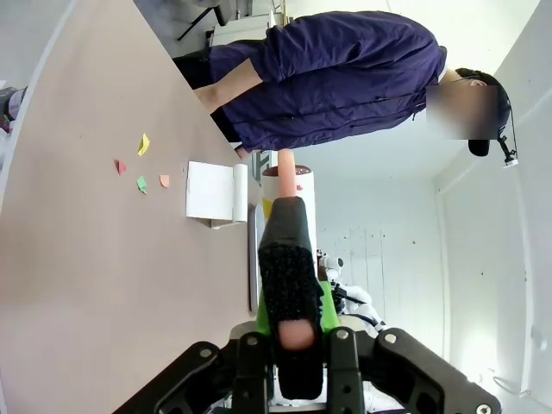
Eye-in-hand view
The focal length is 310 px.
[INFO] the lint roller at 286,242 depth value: 0.3 feet
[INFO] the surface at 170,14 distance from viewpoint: 6.7 feet
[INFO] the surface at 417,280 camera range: 13.3 feet
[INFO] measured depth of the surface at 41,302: 0.7 feet
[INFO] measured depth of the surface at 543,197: 5.6 feet
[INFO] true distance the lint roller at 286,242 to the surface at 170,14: 9.0 feet
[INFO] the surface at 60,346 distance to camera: 0.7 feet
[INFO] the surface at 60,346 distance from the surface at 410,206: 15.0 feet
